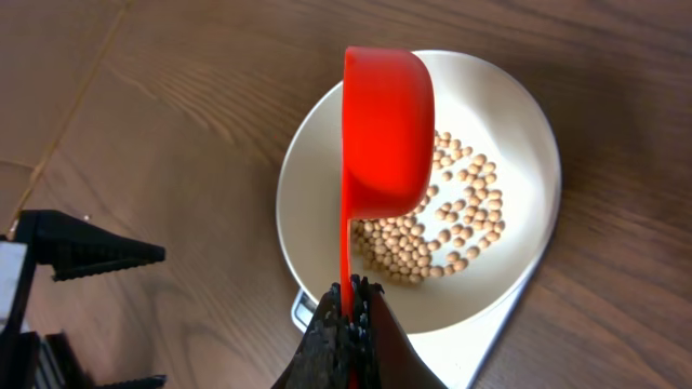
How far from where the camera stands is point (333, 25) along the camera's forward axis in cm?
39.7

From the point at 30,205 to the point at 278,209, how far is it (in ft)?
2.435

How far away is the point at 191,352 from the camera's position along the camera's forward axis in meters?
0.383

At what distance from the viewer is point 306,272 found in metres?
0.221

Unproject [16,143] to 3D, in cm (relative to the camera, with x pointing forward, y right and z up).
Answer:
(66.8, -62.6, 9.5)

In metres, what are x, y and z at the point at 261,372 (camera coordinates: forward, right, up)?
(0.332, -0.078, -0.171)

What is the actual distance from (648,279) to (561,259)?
0.045m

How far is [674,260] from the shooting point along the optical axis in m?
0.208

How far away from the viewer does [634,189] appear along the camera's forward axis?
0.739ft

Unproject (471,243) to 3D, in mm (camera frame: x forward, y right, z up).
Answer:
(229, 84, -33)

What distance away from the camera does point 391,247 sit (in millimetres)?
249

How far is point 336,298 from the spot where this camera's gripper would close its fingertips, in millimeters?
8

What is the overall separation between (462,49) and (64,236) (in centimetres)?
33.9

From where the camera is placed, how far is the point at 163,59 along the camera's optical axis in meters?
0.569

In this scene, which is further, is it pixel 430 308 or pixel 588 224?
pixel 588 224

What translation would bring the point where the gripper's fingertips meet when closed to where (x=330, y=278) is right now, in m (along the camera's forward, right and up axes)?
(0.134, -0.008, -0.021)

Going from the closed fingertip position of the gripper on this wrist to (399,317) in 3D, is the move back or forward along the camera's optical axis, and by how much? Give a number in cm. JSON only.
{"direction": "forward", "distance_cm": 10.6}

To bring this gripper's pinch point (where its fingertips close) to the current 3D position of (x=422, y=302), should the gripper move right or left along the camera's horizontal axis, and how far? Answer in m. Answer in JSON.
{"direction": "right", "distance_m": 0.050}

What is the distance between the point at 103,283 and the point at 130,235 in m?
0.082

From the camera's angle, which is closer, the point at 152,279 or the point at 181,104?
the point at 152,279

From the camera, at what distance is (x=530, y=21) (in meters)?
0.286

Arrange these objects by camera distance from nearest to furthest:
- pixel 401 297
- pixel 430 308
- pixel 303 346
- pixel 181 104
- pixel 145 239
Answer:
pixel 303 346 → pixel 430 308 → pixel 401 297 → pixel 145 239 → pixel 181 104

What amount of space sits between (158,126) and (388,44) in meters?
0.372

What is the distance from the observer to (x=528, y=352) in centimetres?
23.3

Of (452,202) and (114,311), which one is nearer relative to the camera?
(452,202)

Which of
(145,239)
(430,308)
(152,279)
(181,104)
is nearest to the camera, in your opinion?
(430,308)

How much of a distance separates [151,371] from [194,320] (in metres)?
0.087
